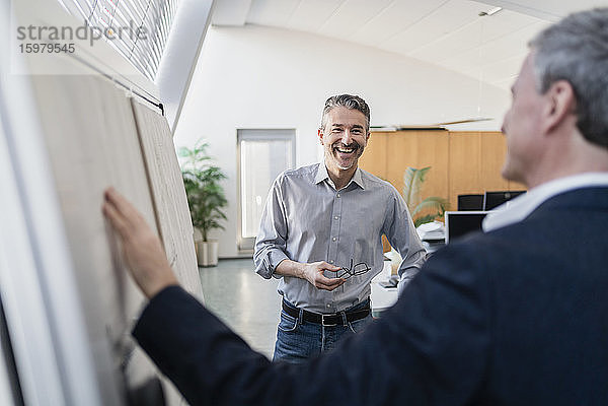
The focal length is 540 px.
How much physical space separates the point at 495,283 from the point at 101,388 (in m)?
0.46

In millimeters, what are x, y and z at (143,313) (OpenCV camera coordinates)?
(-220, 151, 744)

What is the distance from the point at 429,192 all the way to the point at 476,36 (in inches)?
102

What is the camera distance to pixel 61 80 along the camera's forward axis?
0.61 m

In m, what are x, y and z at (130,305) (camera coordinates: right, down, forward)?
(-0.25, 0.15, 0.78)

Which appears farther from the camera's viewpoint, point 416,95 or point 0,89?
point 416,95

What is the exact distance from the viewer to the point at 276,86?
9.94 m

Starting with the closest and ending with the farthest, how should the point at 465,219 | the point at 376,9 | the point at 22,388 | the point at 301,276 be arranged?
the point at 22,388 < the point at 301,276 < the point at 465,219 < the point at 376,9

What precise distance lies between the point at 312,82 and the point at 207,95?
1.94 m

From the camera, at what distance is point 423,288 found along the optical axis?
2.27 ft

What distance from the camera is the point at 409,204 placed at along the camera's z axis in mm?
7586

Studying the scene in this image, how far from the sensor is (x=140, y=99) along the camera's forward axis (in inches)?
45.6

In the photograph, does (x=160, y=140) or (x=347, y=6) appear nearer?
(x=160, y=140)

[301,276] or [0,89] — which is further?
[301,276]

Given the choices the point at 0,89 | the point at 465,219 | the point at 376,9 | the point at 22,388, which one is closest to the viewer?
the point at 0,89

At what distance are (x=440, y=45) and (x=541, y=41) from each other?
8857 mm

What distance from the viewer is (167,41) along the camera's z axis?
10.3 feet

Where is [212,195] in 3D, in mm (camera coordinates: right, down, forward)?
(-1609, -133, 9531)

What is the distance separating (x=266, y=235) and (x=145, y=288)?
169 cm

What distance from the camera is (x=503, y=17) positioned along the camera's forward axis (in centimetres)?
737

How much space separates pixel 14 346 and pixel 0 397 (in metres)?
0.06

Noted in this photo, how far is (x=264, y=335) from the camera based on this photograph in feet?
18.2

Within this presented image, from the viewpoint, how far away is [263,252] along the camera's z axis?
2.38m
